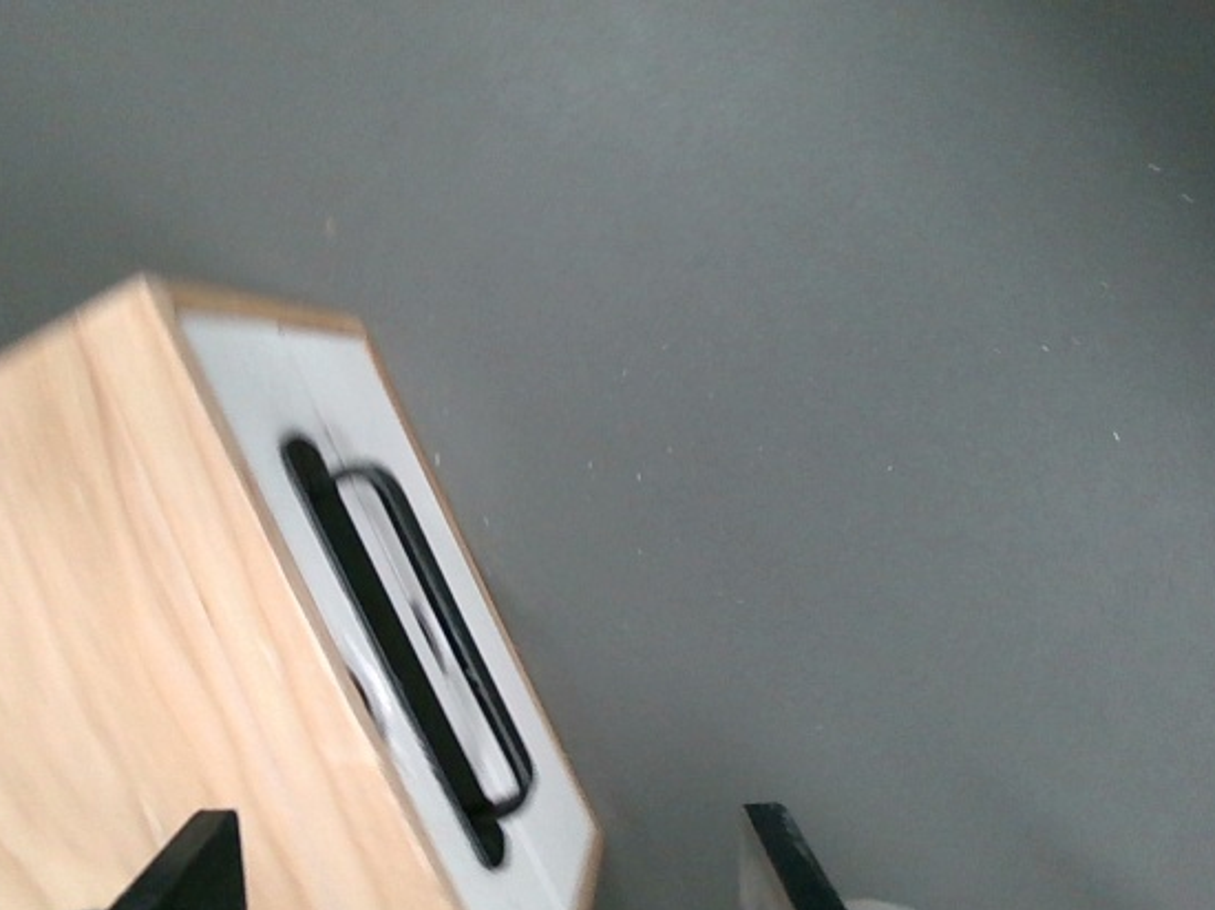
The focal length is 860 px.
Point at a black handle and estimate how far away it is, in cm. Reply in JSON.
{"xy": [317, 484], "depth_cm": 35.4}
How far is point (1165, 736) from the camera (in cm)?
47.1
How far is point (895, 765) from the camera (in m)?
0.499
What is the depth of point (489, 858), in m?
0.373
